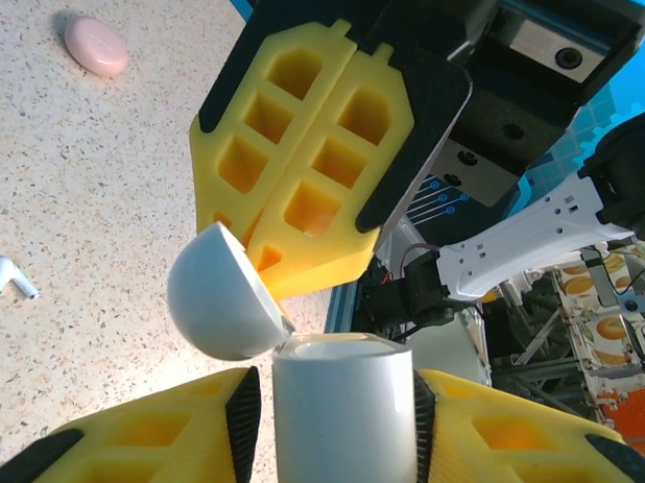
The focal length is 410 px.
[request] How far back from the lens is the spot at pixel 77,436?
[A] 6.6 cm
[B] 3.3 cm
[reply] A
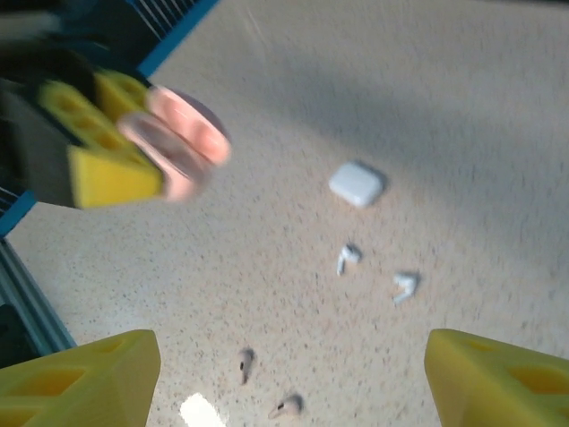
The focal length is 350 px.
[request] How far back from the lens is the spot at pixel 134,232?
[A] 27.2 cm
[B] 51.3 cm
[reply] B
